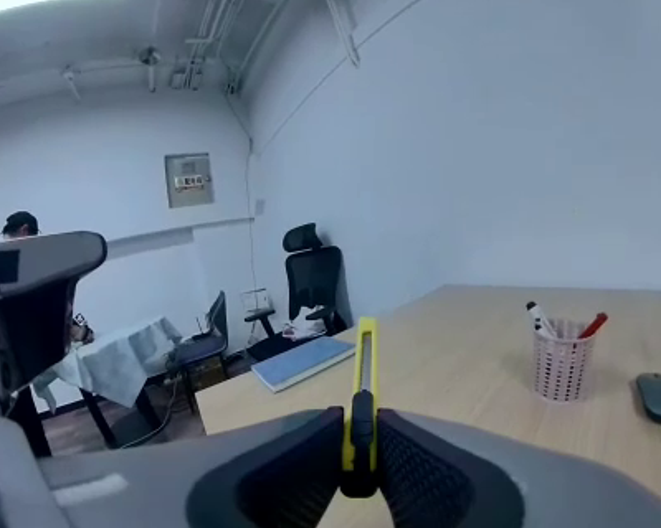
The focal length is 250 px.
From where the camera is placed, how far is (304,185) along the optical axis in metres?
1.827

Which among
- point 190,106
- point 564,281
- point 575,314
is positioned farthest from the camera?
point 190,106

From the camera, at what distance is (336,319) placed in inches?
59.87

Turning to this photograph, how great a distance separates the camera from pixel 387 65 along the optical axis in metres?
1.043

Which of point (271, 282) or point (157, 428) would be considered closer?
point (157, 428)

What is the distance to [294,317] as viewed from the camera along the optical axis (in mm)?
1769

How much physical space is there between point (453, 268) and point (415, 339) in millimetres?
580

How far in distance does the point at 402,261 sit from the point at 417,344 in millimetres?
755

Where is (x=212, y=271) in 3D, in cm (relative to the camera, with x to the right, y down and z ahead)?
(-118.5, 6.1, 242.5)

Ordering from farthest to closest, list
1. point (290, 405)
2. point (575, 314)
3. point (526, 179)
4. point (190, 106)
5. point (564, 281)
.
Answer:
point (190, 106) > point (526, 179) > point (564, 281) > point (575, 314) > point (290, 405)

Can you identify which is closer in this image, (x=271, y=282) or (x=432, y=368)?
(x=432, y=368)

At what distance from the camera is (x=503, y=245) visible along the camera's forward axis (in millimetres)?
793

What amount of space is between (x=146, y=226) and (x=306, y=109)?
1725mm

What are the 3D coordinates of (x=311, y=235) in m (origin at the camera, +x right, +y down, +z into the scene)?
(-0.127, -0.193, 1.663)

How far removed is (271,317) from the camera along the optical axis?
275.6cm

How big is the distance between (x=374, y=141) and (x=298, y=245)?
867 millimetres

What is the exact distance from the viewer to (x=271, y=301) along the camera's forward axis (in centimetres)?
260.5

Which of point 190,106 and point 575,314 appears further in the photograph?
point 190,106

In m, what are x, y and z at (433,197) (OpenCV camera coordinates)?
(0.439, -0.297, 1.009)

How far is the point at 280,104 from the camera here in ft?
6.313

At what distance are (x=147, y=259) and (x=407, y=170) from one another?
231.6 centimetres

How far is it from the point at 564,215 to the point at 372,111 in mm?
1011

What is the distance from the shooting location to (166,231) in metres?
2.199
